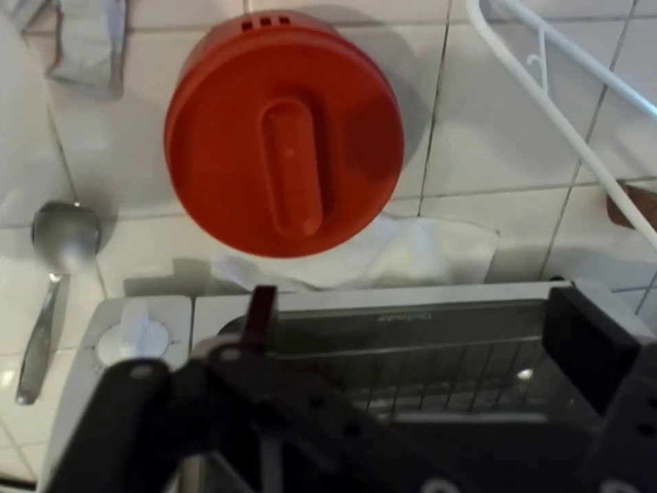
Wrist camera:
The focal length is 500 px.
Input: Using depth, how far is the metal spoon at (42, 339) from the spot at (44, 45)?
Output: 210 mm
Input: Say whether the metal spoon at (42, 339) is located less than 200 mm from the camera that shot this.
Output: no
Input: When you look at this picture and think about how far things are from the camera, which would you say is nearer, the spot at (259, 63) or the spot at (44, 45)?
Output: the spot at (259, 63)
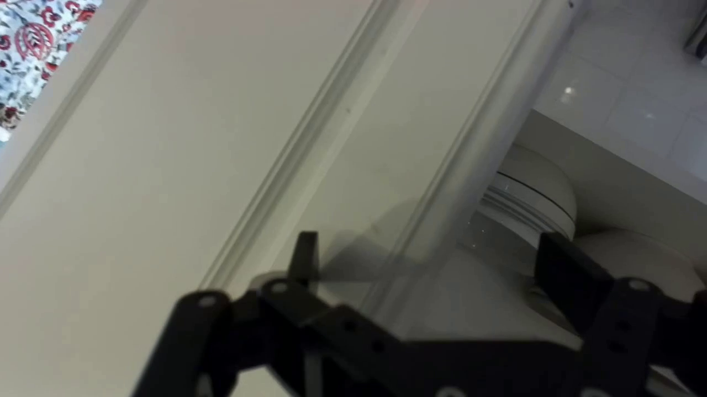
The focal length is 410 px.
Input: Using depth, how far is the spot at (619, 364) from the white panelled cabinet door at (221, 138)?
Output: 166 mm
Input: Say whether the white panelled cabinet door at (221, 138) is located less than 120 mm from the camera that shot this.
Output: no
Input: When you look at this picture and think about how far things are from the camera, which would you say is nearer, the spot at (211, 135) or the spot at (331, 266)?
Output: the spot at (331, 266)
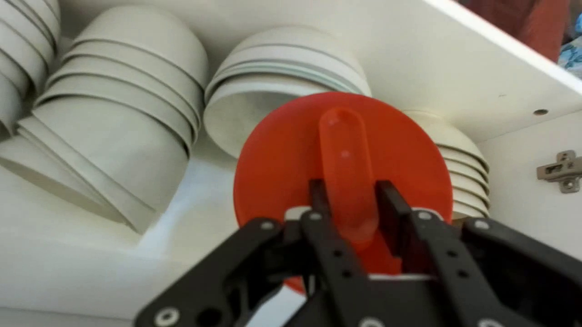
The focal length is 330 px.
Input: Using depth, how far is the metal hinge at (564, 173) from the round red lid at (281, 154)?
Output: 369 mm
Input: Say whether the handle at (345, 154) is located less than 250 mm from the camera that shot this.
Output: yes
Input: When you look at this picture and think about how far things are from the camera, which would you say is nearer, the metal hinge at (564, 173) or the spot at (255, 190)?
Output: the spot at (255, 190)
